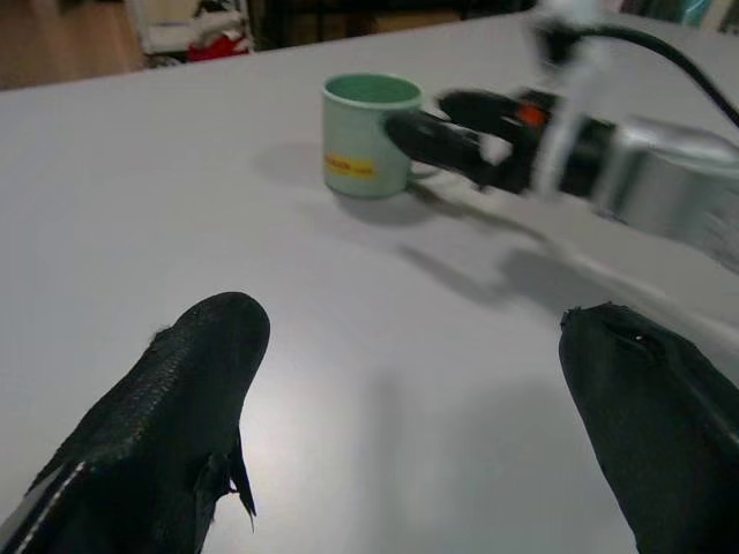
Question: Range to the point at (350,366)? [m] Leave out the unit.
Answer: 0.25

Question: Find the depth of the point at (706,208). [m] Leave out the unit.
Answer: 0.23

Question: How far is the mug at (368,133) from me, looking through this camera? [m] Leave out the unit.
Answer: 0.35

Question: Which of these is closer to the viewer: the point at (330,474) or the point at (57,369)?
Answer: point at (330,474)

